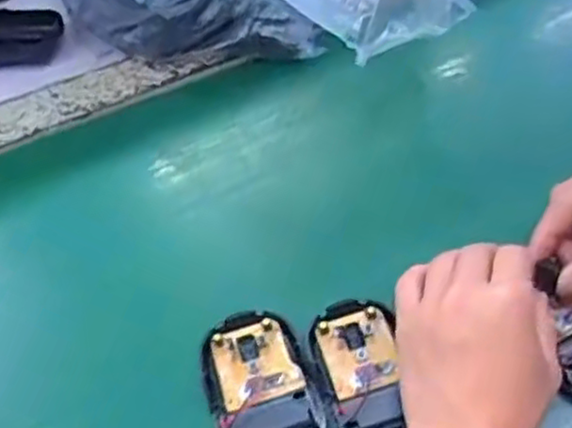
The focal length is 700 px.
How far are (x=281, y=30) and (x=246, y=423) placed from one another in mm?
315

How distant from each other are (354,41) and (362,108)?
8.3 centimetres

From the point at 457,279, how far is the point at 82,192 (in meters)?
0.295

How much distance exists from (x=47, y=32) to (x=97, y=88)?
0.282 feet

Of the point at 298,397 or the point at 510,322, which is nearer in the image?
the point at 510,322

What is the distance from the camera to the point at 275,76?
556mm

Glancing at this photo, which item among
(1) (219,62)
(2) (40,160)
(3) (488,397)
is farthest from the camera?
(1) (219,62)

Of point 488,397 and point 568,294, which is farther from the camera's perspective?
point 568,294

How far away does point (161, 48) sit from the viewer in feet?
1.832

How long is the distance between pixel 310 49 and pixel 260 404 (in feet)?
0.969

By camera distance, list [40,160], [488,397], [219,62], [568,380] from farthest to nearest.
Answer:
[219,62], [40,160], [568,380], [488,397]

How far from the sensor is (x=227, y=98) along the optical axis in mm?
542

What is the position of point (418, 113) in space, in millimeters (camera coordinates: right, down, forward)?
(111, -85, 578)

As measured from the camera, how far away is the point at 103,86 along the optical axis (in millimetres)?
563

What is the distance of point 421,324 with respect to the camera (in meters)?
0.358

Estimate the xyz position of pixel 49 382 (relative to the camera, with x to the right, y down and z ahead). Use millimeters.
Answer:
(-178, 127, 536)

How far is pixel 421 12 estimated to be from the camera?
522 millimetres

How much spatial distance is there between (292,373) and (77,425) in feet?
0.744

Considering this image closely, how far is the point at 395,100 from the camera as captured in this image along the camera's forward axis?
22.35 inches

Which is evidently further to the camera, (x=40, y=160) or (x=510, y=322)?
(x=40, y=160)

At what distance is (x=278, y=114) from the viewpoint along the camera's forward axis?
1.766 ft

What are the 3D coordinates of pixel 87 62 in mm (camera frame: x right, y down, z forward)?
(-167, -128, 590)

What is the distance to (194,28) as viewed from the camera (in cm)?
54.9
